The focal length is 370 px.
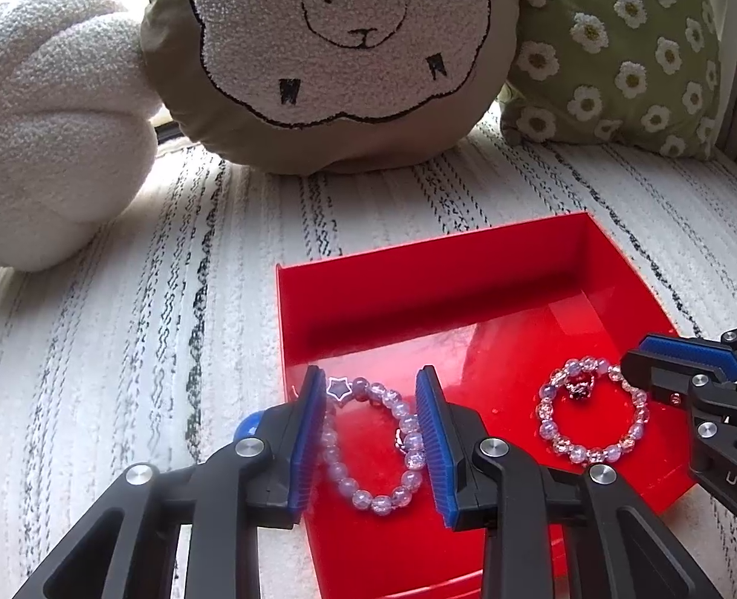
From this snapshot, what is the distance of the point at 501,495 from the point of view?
6.3cm

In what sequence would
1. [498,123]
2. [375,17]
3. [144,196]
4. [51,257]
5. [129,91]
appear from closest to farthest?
[375,17]
[129,91]
[51,257]
[144,196]
[498,123]

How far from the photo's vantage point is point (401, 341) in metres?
0.225

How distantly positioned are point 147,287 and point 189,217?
0.285 ft

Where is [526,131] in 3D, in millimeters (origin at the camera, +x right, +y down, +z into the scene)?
(176, -184, 355)

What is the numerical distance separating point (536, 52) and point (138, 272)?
443mm

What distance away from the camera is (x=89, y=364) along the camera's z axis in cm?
22.6

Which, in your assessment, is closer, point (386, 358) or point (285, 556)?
point (285, 556)

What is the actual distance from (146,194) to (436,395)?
0.405m

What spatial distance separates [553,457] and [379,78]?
288 mm

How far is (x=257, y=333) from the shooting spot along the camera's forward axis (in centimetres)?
23.8

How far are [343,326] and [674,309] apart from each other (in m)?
0.258

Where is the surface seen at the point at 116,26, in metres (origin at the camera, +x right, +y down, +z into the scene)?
(-0.233, -0.249, 0.212)

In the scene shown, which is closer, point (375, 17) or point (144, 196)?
point (375, 17)

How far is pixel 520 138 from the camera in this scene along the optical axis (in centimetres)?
36.6

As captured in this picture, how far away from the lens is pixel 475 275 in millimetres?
226

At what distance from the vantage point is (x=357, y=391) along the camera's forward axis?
200 millimetres

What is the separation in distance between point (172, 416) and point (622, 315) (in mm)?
292

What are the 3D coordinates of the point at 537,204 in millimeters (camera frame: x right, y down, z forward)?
(152, -84, 301)

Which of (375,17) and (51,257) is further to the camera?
(51,257)

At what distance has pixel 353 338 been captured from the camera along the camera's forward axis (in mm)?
228

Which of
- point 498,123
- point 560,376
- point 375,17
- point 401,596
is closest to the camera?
point 401,596

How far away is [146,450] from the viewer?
18.8 centimetres
